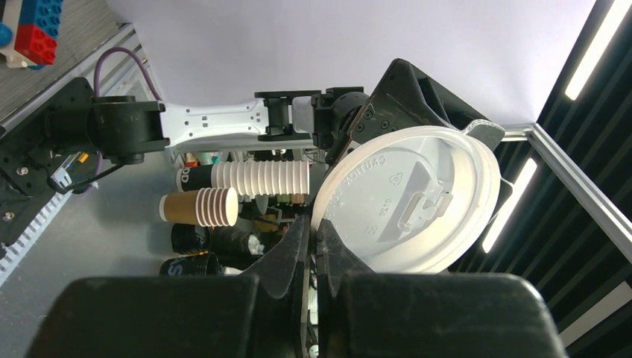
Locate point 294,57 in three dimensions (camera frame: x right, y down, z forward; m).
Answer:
(-0.047, -0.266, 0.695)

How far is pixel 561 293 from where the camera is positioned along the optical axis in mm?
2395

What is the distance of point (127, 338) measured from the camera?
0.098 feet

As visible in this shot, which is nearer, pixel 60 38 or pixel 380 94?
pixel 380 94

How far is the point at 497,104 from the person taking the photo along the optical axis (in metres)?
0.775

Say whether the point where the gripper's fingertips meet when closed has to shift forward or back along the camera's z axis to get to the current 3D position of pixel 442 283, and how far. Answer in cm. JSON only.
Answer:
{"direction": "back", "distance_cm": 11.6}

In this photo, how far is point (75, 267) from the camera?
0.471m

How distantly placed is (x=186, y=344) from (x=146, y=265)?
2.416 feet

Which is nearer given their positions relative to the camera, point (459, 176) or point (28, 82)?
point (459, 176)

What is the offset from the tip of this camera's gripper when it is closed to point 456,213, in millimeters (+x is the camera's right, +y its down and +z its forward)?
(75, -1, 15)

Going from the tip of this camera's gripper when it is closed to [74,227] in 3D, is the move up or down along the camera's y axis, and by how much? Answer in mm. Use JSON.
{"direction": "down", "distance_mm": 50}

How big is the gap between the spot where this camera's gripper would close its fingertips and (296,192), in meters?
0.668

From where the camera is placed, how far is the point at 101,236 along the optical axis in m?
0.532

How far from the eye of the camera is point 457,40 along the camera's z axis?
670 mm

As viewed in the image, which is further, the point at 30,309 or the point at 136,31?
the point at 136,31

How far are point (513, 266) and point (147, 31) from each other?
3.477 m

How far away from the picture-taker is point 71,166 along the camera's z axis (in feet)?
1.556

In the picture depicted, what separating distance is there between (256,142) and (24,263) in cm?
50.9

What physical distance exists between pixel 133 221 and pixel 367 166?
2.035ft

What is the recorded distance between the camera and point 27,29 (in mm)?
365

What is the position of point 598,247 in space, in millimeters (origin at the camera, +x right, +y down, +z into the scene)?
(1885, 446, 2126)

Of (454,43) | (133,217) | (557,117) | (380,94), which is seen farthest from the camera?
(557,117)

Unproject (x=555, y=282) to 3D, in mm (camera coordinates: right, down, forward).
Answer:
(1868, 788, 2480)

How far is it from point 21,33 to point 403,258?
477mm

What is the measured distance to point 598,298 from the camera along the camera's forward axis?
213.2cm

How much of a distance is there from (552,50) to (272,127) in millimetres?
623

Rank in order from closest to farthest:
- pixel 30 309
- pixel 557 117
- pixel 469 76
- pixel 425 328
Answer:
1. pixel 425 328
2. pixel 30 309
3. pixel 469 76
4. pixel 557 117
